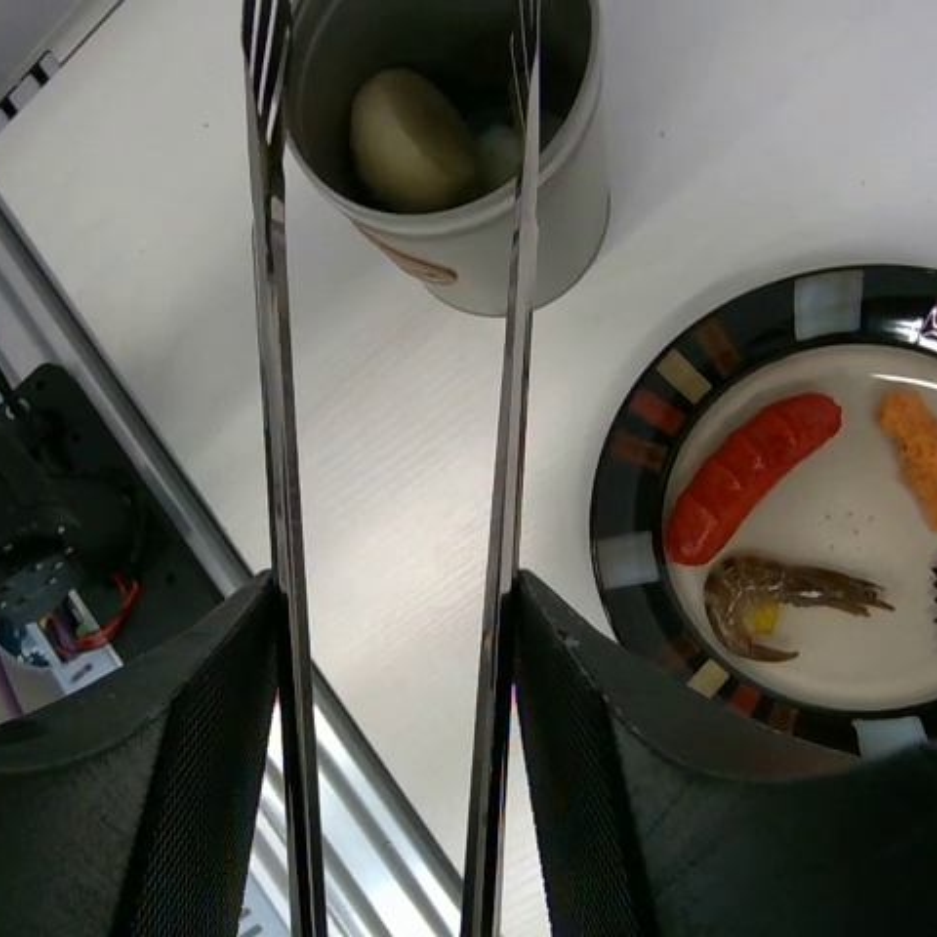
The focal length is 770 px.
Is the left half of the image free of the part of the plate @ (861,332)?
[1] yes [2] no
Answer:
[1]
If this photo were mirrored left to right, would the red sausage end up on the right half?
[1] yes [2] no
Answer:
[2]
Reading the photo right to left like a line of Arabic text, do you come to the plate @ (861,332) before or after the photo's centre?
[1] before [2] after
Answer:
[1]
